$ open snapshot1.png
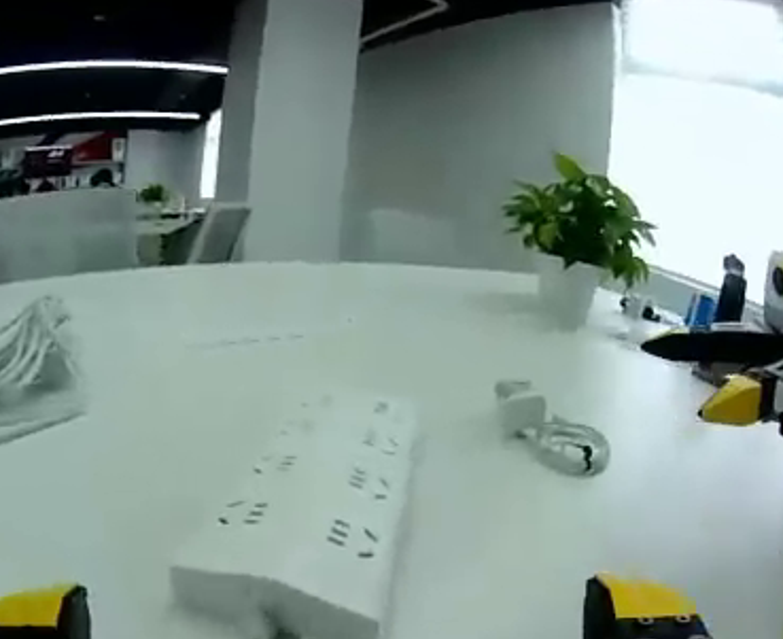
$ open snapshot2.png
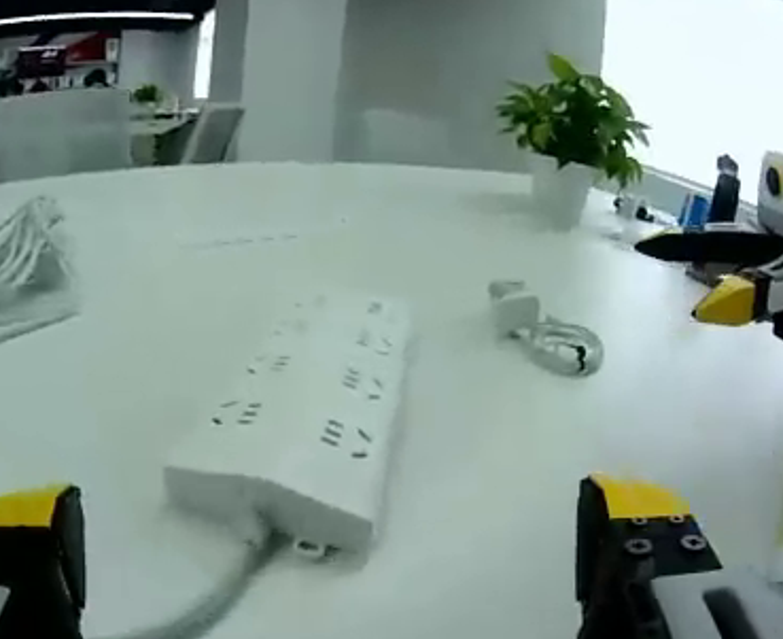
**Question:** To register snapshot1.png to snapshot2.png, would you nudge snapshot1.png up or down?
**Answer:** Up.

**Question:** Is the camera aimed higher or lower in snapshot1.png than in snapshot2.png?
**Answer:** Higher.

